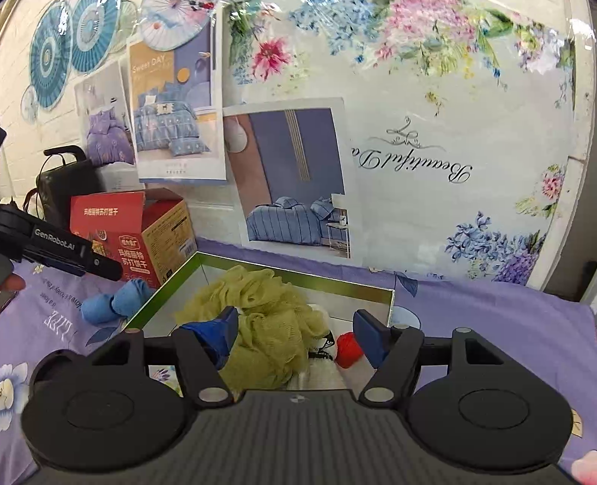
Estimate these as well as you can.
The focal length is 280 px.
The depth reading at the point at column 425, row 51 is 239mm.
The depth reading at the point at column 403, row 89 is 272mm.
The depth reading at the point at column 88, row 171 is 470mm.
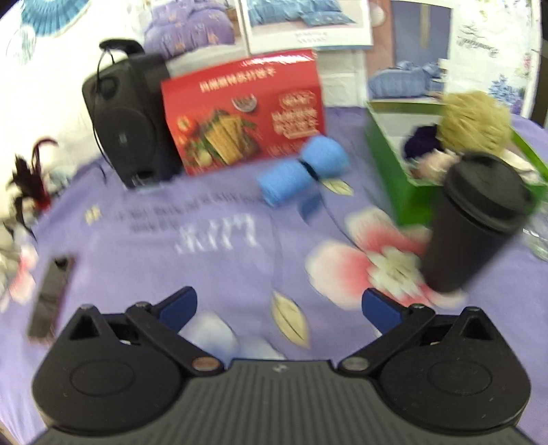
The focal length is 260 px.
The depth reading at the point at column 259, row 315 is 223mm.
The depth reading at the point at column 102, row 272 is 277mm.
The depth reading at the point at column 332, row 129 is 430mm.
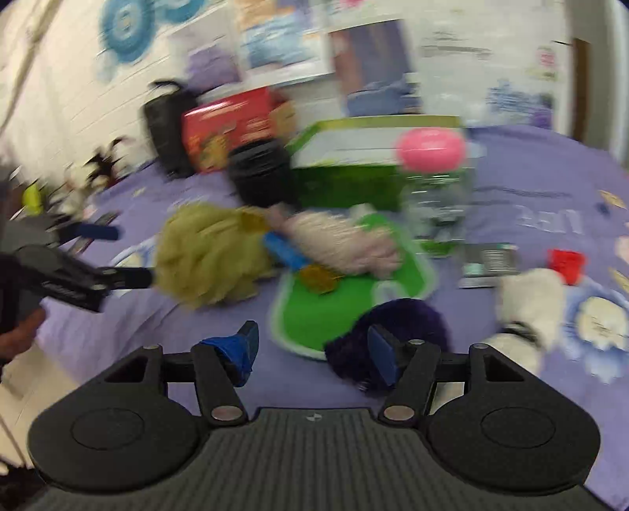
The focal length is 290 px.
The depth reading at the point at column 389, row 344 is 98mm.
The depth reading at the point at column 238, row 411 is 57mm.
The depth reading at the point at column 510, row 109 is 442mm.
